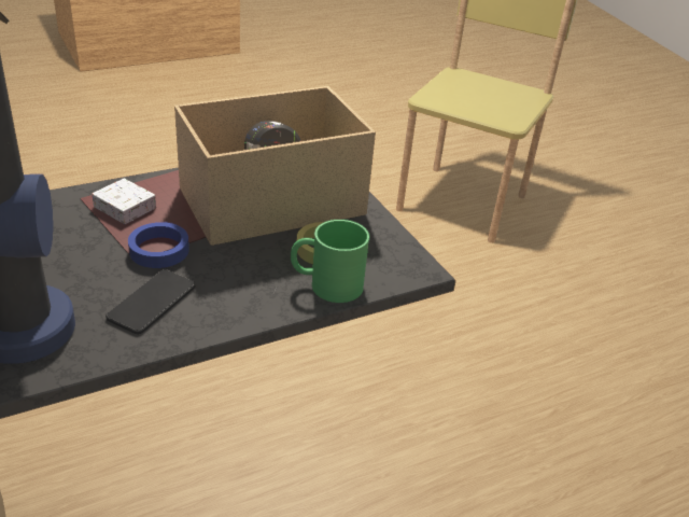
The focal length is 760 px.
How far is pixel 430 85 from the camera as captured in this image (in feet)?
9.279

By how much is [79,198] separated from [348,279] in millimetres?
556

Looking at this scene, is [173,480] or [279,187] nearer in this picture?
[279,187]

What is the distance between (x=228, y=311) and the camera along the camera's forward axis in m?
1.160

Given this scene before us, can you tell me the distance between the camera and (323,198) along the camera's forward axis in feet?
4.395

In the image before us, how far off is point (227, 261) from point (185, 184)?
0.671 ft

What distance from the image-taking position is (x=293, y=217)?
133.4 cm

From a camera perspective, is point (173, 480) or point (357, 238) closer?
point (357, 238)

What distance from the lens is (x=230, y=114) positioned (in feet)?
4.544

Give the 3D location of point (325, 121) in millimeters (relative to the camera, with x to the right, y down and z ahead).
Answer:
(-37, -269, 1478)

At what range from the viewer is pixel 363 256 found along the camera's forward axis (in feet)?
3.827

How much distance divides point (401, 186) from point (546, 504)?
1.364m

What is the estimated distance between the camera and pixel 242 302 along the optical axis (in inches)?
46.48

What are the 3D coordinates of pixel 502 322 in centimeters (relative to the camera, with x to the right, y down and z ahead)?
(51.4, 20.9, 247.1)

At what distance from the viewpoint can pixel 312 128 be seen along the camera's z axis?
1480 mm

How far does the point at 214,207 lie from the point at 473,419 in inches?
46.25

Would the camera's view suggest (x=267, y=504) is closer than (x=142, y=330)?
No
